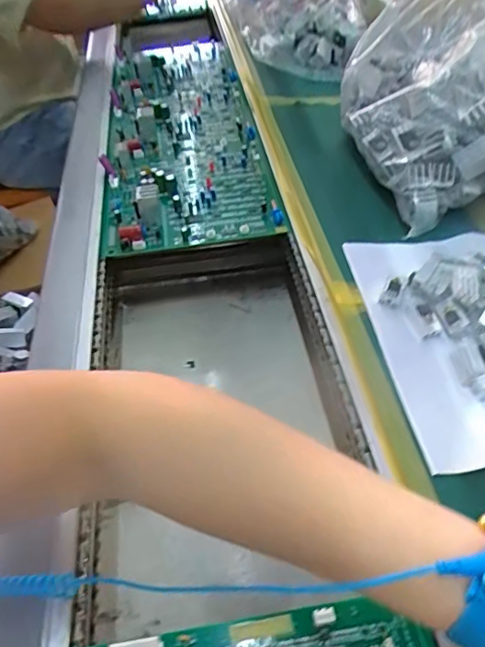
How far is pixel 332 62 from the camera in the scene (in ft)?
2.56

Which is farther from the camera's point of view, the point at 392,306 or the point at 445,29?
the point at 445,29

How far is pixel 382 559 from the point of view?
197 mm

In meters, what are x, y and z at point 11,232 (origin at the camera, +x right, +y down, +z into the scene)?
(-0.393, -0.155, 0.866)

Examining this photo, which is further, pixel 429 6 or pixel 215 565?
pixel 429 6

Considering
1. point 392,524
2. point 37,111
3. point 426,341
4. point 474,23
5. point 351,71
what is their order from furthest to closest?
point 37,111, point 351,71, point 474,23, point 426,341, point 392,524

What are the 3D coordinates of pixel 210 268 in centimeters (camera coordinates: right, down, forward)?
(-3.7, -6.4, 60.0)

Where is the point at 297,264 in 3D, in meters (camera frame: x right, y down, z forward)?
(0.052, -0.057, 0.488)

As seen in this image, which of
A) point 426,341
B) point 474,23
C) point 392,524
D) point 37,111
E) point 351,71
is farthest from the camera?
point 37,111

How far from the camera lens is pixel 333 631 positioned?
26.9 centimetres

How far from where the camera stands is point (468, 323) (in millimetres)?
389

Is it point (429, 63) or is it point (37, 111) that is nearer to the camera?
point (429, 63)

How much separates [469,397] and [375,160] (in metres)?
0.27

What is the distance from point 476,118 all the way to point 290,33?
46.3 centimetres

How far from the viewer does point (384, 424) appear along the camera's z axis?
1.149ft

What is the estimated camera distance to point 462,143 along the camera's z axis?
45.7cm

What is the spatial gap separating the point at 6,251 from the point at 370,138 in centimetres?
61.3

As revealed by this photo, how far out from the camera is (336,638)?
267 millimetres

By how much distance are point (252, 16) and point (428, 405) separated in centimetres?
81.8

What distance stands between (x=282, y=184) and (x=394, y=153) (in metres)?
0.12

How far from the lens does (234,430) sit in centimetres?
24.0

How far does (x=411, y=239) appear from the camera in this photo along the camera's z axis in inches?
19.05

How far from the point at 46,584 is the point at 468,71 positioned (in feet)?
1.77
